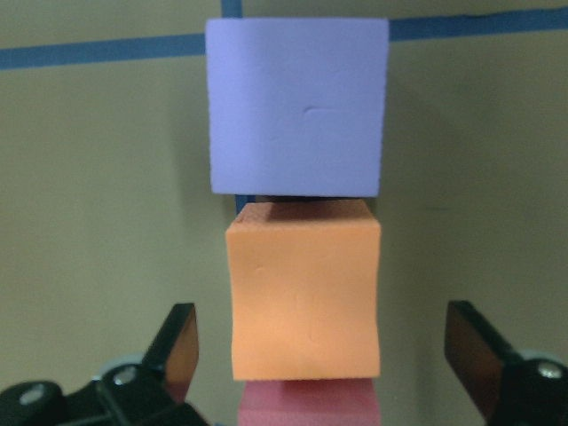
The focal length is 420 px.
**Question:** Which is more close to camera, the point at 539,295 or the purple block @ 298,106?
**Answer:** the purple block @ 298,106

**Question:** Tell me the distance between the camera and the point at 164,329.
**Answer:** 124 mm

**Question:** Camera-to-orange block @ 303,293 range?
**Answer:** 156 mm

